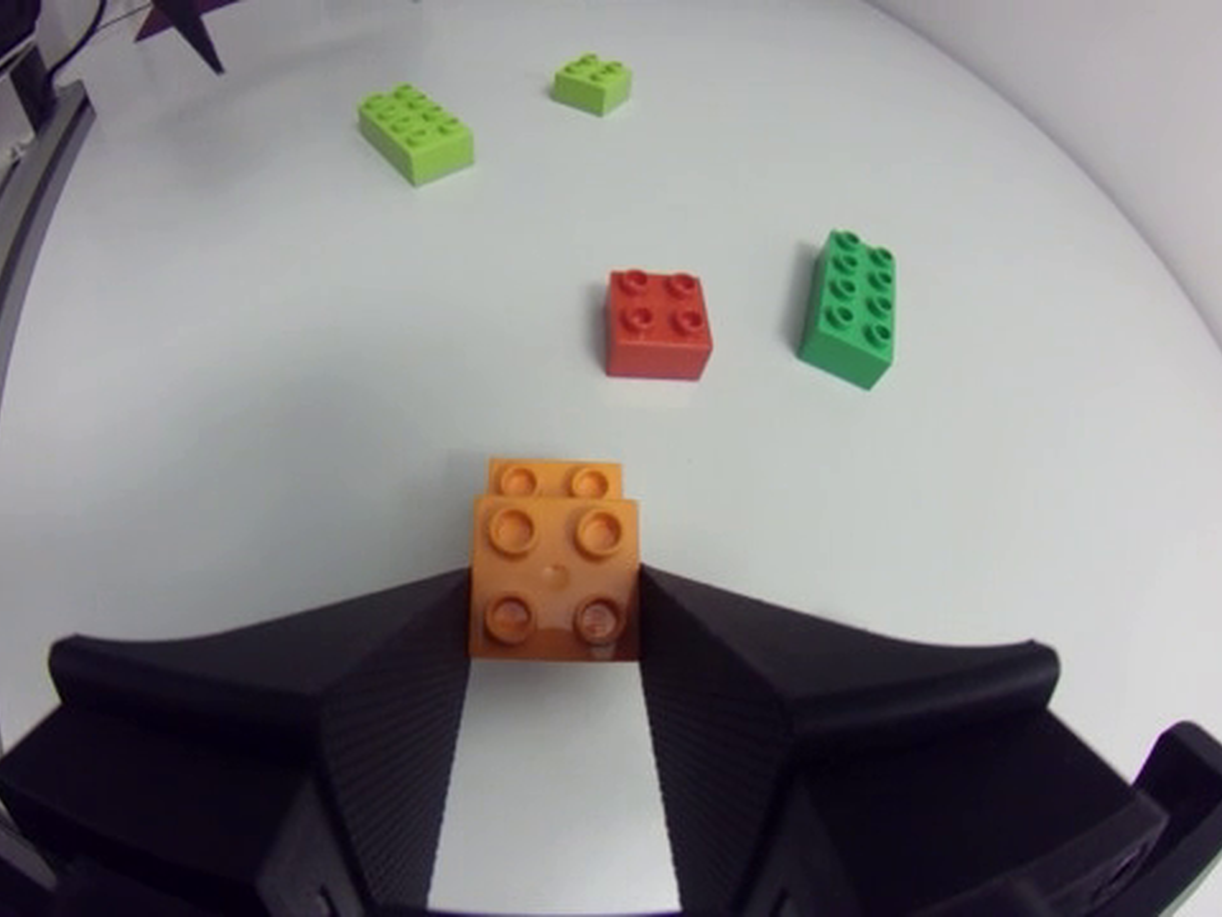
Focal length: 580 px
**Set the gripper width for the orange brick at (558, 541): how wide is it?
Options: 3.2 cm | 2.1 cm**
3.2 cm

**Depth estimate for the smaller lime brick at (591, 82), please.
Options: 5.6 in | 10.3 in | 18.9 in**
10.3 in

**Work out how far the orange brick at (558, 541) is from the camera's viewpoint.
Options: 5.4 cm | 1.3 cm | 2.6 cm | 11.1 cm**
11.1 cm

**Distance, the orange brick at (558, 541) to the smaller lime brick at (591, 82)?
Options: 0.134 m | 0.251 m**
0.251 m

